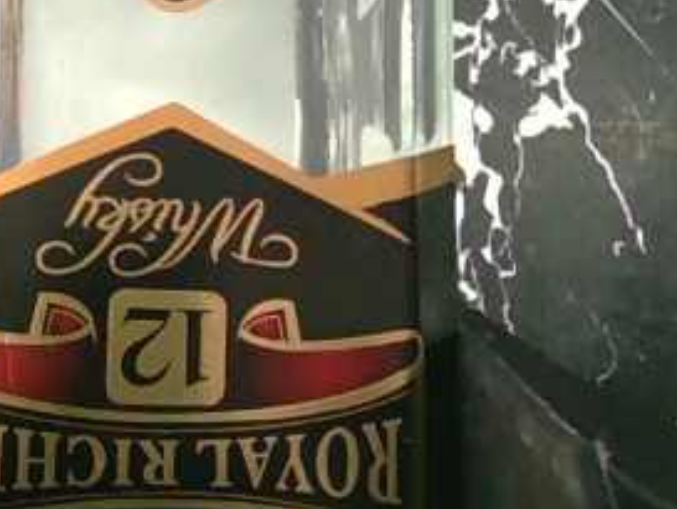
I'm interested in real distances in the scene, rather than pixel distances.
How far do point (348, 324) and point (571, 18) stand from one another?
0.22 m

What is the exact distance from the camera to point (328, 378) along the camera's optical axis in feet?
0.36

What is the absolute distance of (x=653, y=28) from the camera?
0.967 ft

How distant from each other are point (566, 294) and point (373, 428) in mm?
238

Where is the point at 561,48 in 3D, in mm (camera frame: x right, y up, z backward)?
(63, 59, -317)

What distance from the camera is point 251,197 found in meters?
0.11

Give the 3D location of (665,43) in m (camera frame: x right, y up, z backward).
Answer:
(0.085, 0.056, -0.293)

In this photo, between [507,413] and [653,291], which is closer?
[507,413]

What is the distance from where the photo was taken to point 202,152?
10.9 cm

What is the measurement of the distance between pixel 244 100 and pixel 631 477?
0.05 metres

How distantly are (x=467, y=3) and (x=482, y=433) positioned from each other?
245mm

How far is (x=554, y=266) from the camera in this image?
0.34 m

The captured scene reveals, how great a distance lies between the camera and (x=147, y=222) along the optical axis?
10.7 cm

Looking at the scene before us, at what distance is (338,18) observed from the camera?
0.377 feet

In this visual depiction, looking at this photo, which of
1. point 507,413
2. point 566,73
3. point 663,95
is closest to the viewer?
point 507,413

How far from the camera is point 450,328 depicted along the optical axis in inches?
4.68

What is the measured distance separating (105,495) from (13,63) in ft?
0.14

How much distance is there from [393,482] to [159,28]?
5.2 centimetres

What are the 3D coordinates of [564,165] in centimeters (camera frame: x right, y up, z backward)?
(6.5, 2.7, -32.8)

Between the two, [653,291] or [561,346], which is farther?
[561,346]

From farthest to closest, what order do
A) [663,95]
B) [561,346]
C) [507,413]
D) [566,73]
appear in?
1. [561,346]
2. [566,73]
3. [663,95]
4. [507,413]

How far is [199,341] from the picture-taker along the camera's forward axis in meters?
0.11
